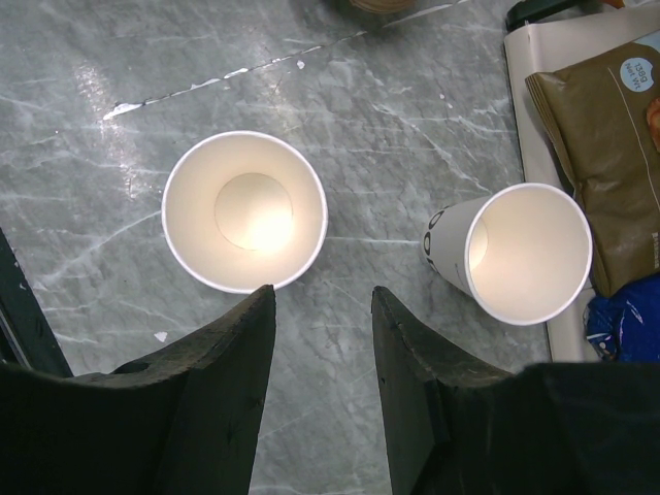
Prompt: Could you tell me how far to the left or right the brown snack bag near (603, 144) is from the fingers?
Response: 0.207 m right

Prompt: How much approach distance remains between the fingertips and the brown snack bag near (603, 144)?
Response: 0.175 m

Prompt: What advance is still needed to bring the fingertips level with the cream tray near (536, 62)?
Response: 0.241 m

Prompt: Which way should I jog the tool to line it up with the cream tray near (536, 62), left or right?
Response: right

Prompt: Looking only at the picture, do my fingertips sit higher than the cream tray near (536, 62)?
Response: no

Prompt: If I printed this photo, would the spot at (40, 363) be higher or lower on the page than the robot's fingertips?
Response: lower

